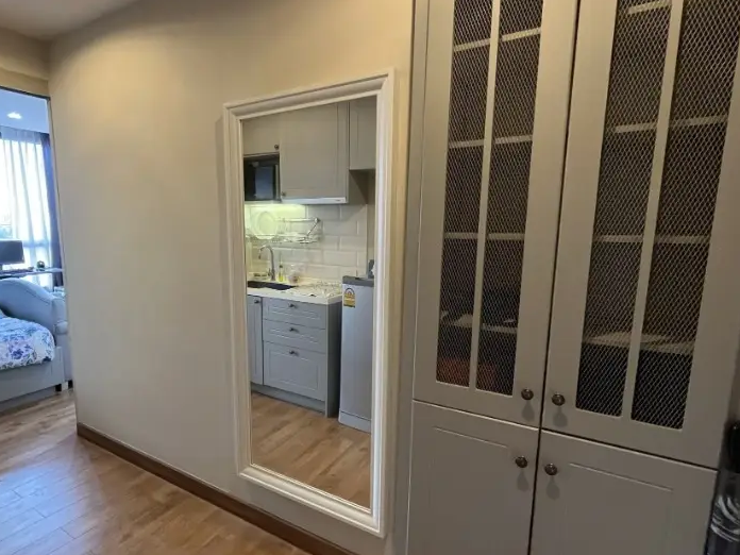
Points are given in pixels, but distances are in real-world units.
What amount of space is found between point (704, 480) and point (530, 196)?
824mm

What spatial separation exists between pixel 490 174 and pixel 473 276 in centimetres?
30

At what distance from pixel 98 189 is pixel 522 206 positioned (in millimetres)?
2316

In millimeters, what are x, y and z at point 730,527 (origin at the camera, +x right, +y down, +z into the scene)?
(849, 600, 1130)

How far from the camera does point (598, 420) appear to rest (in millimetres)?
1257

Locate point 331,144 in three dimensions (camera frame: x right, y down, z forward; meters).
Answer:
(-0.30, -0.96, 3.17)

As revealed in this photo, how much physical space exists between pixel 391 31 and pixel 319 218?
7.24ft

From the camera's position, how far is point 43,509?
2061 millimetres

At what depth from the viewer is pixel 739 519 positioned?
1.13 metres

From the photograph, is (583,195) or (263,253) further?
(263,253)

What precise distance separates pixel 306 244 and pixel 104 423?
6.69ft

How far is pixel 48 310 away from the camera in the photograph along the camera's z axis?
3.60m

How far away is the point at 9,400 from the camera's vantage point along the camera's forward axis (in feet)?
10.2

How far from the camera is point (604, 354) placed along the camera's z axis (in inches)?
49.6

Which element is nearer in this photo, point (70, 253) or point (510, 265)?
point (510, 265)

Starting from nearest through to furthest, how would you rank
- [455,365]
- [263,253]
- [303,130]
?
[455,365], [303,130], [263,253]

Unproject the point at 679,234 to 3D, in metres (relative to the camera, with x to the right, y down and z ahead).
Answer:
(0.75, -0.10, 1.18)

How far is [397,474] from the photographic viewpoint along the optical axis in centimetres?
157

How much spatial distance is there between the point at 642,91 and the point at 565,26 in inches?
10.0

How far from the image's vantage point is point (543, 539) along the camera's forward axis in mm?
1334

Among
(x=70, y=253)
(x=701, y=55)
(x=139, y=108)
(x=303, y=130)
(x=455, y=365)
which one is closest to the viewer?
(x=701, y=55)

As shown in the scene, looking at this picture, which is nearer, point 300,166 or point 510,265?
point 510,265

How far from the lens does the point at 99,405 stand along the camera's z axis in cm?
267
